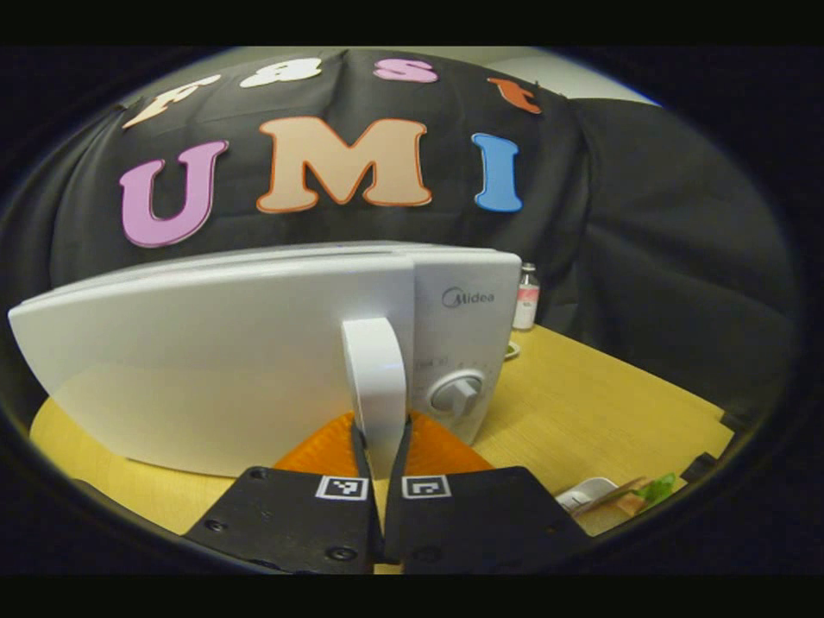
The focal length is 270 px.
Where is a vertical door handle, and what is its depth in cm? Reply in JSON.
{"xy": [374, 380], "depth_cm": 10.8}
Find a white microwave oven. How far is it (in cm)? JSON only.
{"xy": [222, 362], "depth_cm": 12.0}
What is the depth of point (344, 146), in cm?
43.2
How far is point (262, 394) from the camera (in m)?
0.132
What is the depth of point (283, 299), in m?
0.115
